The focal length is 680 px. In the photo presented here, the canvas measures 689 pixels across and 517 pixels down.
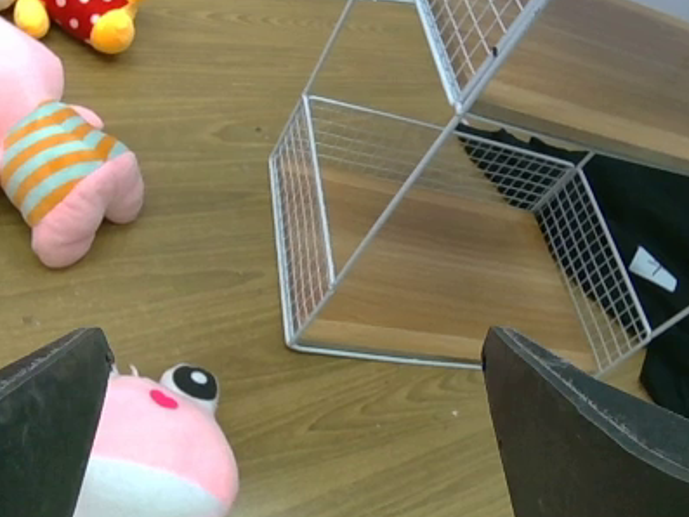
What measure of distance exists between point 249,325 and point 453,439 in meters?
0.180

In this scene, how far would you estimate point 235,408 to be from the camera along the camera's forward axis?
1.508 ft

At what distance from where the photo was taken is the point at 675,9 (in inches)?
33.74

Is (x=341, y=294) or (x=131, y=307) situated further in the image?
(x=341, y=294)

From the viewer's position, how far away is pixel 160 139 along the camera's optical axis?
1.891 feet

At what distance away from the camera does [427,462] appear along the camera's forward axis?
501 mm

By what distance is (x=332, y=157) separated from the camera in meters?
0.648

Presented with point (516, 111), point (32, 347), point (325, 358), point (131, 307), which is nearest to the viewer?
point (516, 111)

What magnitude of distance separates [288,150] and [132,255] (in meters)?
0.171

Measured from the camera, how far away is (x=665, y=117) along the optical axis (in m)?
0.418

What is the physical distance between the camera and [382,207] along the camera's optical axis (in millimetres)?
634

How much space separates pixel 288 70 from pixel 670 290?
453mm

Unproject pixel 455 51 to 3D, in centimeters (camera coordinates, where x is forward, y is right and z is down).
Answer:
(36.0, 5.8, -10.9)

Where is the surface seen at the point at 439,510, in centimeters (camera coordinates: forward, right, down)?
(48.2, 6.7, 17.9)

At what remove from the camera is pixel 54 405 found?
120 millimetres

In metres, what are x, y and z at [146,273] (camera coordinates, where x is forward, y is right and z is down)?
(0.493, -0.145, 0.011)

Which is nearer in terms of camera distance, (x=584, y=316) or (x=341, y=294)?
(x=341, y=294)

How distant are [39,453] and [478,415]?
0.473 meters

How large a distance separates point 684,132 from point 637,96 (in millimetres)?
35

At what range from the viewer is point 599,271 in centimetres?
66.3

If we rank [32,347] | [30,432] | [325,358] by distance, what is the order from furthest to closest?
1. [325,358]
2. [32,347]
3. [30,432]

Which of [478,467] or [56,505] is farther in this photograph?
[478,467]

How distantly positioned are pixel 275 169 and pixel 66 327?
24.0cm
